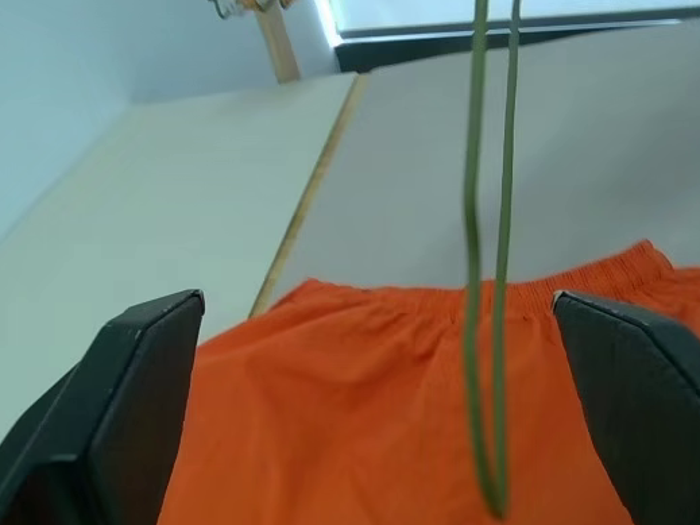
Prompt: The spot at pixel (260, 280): how much farther than the spot at pixel (143, 356)?
Response: The spot at pixel (260, 280) is 383 millimeters farther back.

Prompt: Which one is farther, camera-wise: the spot at pixel (337, 105) or the spot at pixel (351, 475)?
Response: The spot at pixel (337, 105) is the farther one.

Prompt: What is the distance between the camera and the spot at pixel (653, 362)?
Response: Approximately 75 millimeters.

Prompt: Which is closer to the camera if you compare the spot at pixel (2, 242) and the spot at pixel (116, 441)?
Response: The spot at pixel (116, 441), by the look of it.

Prompt: Estimate the real-world distance between the spot at pixel (351, 475) and the spot at pixel (260, 280).
Response: approx 206 millimeters

